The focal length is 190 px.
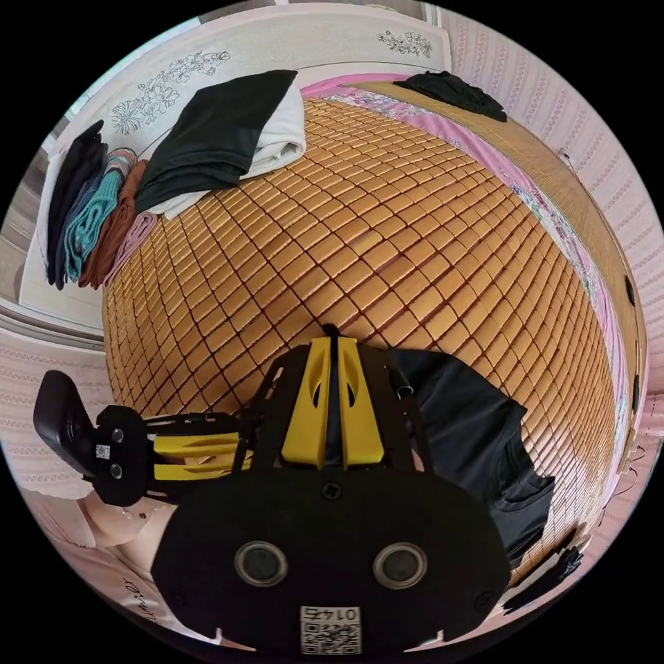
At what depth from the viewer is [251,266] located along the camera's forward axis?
198 mm

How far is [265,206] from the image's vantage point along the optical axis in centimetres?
21.0

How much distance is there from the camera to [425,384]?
6.36 inches

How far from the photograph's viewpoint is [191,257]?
0.212 m

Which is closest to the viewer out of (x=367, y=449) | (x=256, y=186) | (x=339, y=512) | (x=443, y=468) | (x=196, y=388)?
(x=339, y=512)

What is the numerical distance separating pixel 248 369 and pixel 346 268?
0.464 feet

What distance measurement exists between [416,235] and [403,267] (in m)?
0.047

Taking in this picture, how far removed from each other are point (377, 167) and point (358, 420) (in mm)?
310

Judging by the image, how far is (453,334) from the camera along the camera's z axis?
0.552 ft

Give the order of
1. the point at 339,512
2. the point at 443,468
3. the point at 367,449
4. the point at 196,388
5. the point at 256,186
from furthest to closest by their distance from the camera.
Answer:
the point at 256,186 → the point at 196,388 → the point at 443,468 → the point at 367,449 → the point at 339,512

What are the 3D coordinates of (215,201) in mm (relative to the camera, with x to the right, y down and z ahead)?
(-187, -218, 228)

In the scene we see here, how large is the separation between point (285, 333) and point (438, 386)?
0.154 m

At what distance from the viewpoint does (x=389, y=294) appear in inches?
7.00

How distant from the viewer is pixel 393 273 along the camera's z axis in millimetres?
180

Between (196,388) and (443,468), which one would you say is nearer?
(443,468)

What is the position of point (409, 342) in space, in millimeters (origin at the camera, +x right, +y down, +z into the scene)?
(71, 3, 171)

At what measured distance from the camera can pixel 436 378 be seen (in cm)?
16.1

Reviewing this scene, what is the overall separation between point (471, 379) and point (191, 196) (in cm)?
44.4

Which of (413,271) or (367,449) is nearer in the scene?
(367,449)

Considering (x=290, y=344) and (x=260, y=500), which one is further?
(x=290, y=344)

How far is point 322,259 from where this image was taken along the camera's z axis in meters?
0.189

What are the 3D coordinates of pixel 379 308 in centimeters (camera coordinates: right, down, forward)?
(4.4, -2.9, 17.7)

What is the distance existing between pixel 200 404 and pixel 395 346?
21.6 cm
